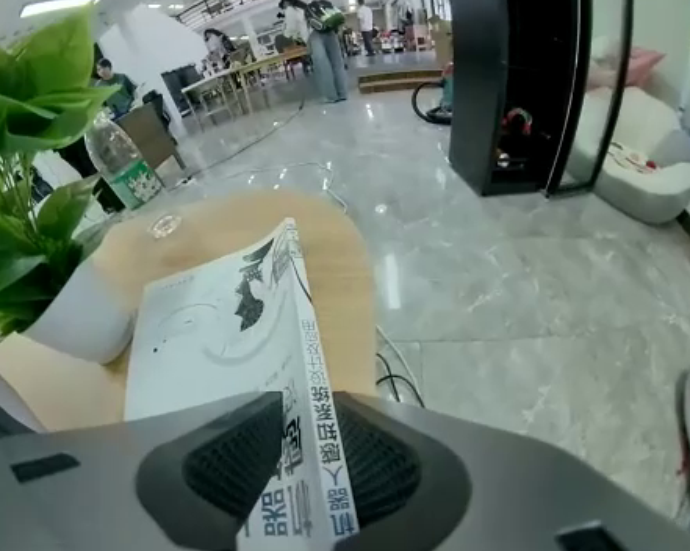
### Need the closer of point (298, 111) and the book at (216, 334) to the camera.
Should be the book at (216, 334).

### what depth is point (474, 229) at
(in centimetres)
The depth is 88.4 centimetres.

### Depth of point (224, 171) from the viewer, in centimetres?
Somewhere near 166.0 centimetres.

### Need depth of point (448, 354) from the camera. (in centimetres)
Estimated at 60.4 centimetres.

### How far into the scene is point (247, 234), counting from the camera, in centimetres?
It's 28.2 centimetres away.

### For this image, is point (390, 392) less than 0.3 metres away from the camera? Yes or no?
No.

